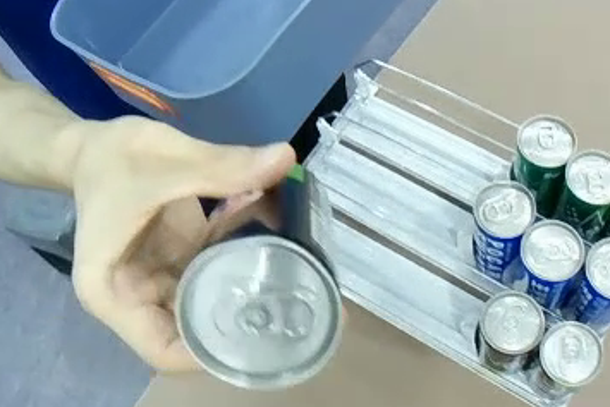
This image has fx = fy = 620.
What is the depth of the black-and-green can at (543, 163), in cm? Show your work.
True size ≈ 4.3 cm
Edges: (517, 155), (564, 171)
Size in the image = √((564 − 517)² + (171 − 155)²) = 50 px
Distance from the camera = focal length × true size ÷ size in the image = 620 × 4.3 ÷ 50 = 53.3 cm
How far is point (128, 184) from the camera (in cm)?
27.5
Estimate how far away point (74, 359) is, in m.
1.643
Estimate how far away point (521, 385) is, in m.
0.576
